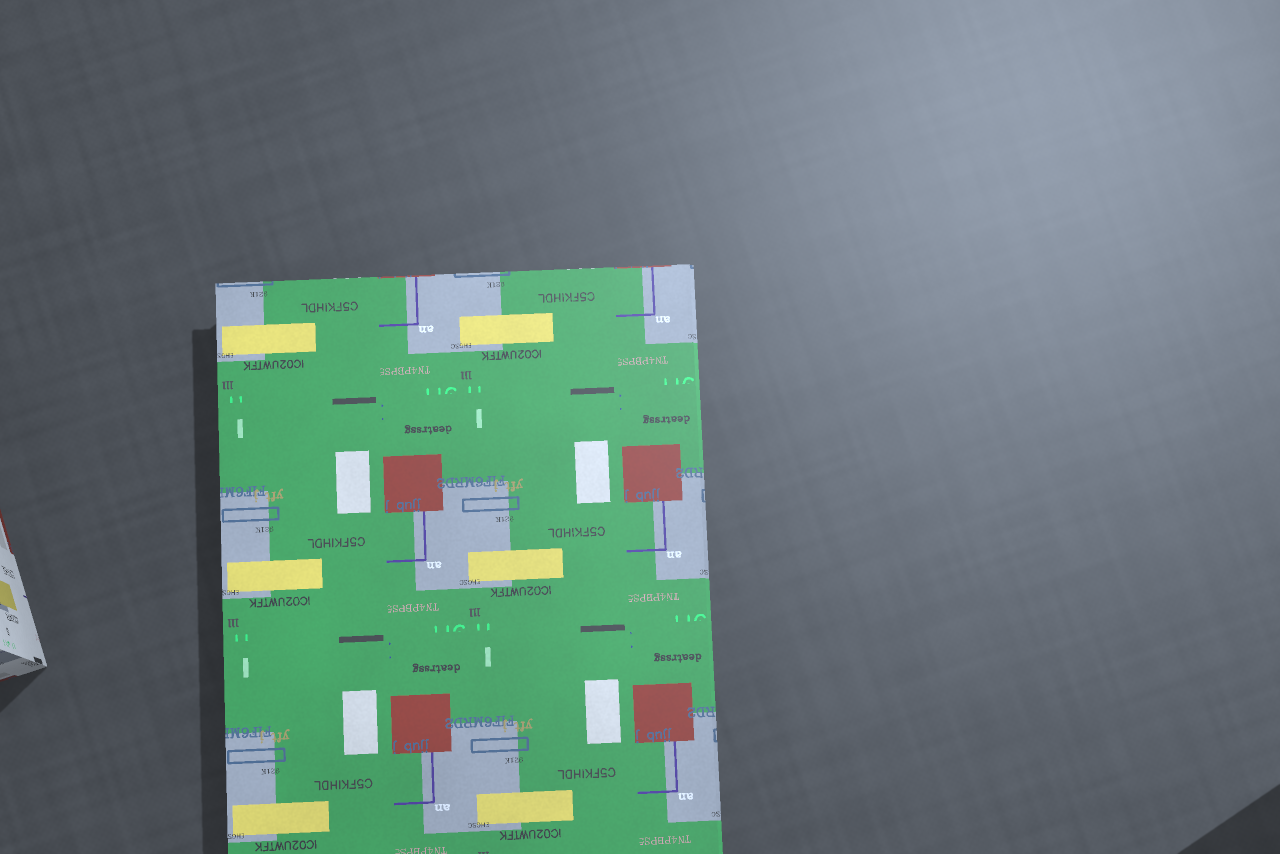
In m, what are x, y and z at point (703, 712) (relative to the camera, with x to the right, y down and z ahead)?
(0.016, 0.070, 0.676)

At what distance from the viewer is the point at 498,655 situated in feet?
2.221

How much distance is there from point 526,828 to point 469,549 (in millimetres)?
70

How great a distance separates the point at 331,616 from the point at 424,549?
2.8cm

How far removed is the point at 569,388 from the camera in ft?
2.256

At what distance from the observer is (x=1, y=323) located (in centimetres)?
71.1

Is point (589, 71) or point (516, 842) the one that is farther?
point (589, 71)

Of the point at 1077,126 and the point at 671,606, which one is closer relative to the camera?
the point at 671,606

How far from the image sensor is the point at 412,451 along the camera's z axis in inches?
26.95

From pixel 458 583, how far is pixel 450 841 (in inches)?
2.48

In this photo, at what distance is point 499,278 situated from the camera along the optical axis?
2.270 ft

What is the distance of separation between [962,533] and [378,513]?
15.0 centimetres

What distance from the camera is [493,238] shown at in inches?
28.22

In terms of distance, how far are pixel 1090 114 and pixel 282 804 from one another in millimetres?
275

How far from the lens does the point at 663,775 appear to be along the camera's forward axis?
673mm

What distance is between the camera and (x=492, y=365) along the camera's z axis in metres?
0.688

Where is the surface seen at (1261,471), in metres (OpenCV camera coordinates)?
(0.160, 0.011, 0.711)

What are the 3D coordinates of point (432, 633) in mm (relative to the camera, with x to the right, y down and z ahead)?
(-51, 51, 678)

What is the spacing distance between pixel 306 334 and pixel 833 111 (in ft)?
0.495

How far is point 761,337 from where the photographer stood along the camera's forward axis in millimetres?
714
